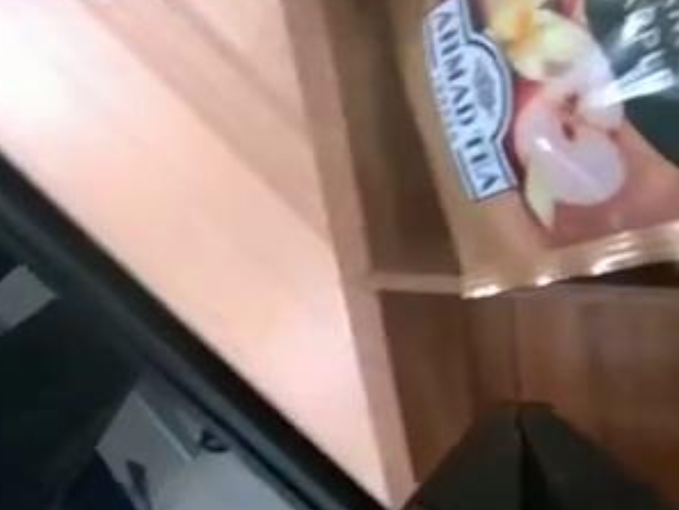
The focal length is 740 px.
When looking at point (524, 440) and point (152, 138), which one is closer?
point (524, 440)

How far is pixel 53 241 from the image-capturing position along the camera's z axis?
263 millimetres

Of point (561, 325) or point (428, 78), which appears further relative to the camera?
point (561, 325)

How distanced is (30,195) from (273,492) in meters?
0.130

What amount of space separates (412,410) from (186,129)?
0.106 metres

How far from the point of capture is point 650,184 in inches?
3.80

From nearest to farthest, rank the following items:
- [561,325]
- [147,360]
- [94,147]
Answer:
1. [561,325]
2. [94,147]
3. [147,360]

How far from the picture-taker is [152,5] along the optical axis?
20.6cm

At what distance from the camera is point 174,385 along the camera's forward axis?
264 mm

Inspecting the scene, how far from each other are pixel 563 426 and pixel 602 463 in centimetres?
1.2

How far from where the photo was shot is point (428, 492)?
0.234 feet

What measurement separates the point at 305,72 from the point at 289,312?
0.108 m

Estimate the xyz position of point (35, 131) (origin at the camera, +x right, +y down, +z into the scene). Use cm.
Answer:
(-9.1, -3.7, 24.7)

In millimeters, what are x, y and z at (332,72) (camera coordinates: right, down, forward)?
(-1, -32, 133)

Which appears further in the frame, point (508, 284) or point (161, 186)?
point (161, 186)

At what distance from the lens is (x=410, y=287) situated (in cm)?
14.4

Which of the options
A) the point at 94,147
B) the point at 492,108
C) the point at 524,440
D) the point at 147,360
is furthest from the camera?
the point at 147,360

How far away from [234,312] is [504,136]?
0.475 ft

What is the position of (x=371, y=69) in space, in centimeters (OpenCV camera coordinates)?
(0.6, -3.3, 13.7)

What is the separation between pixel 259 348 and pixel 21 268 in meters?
0.092

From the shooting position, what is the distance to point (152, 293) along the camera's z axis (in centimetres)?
25.8

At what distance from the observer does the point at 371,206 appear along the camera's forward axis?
143 millimetres

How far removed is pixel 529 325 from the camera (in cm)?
18.2
